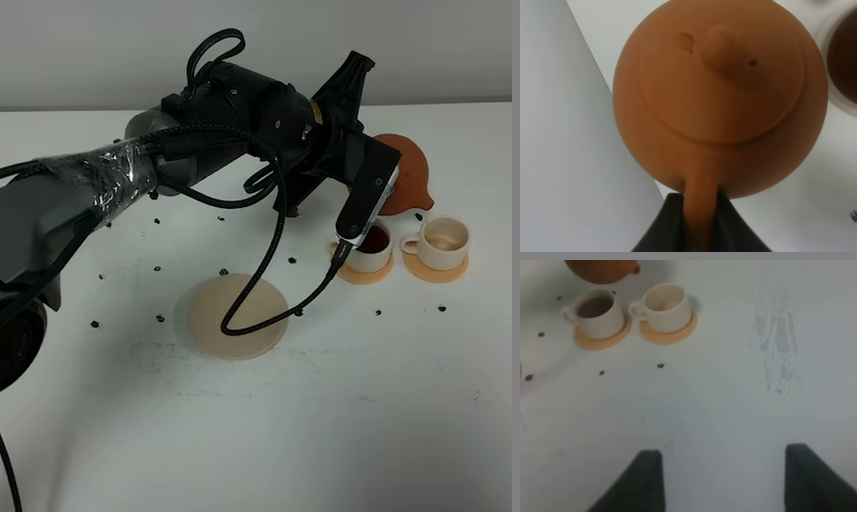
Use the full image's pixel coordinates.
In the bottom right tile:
**Question:** Width across the cups at pixel <597, 314>, please.
**Answer:** ~5.5cm

**Question:** What distance separates the cups at pixel <597, 314> from the camera?
**Answer:** ~52.0cm

